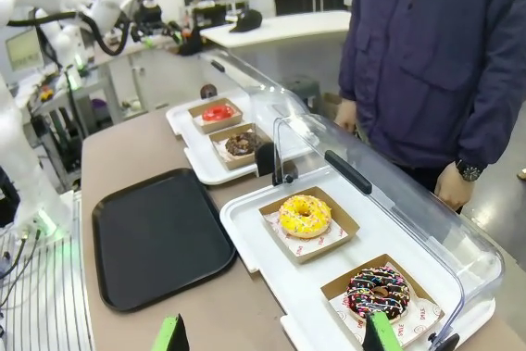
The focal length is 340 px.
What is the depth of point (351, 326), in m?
0.441
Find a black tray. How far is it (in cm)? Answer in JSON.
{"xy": [161, 239], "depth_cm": 60.7}
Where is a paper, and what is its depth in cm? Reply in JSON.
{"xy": [420, 316], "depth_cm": 43.7}
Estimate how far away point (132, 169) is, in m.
0.788
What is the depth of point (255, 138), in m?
0.808
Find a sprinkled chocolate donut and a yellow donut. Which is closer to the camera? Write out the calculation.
Sprinkled chocolate donut: pixel (380, 288), depth ≈ 46.7 cm
Yellow donut: pixel (306, 216), depth ≈ 60.5 cm
Depths: 46.7 < 60.5
Closer to the camera: sprinkled chocolate donut
